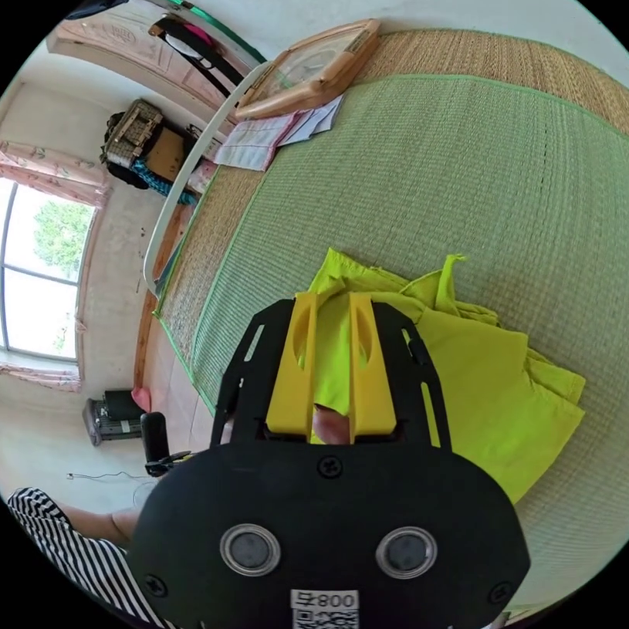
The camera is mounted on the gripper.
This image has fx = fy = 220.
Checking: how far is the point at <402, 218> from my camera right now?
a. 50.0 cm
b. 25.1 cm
b
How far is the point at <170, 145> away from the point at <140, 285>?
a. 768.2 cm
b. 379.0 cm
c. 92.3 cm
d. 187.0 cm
d
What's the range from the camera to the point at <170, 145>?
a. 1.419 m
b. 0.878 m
a
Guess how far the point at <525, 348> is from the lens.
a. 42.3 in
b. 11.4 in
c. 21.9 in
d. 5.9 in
d
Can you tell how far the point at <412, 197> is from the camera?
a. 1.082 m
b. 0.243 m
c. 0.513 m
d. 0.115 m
b
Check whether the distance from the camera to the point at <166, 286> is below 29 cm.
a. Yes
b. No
b
